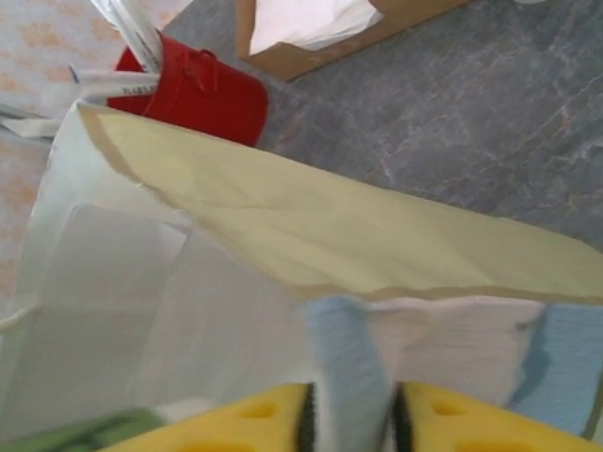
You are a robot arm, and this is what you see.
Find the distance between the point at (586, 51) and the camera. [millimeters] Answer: 306 mm
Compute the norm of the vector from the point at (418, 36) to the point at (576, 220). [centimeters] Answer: 19.4 cm
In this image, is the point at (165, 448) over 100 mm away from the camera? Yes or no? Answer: No
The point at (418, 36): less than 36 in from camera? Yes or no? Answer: Yes
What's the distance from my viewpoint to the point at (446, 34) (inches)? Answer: 15.1 in
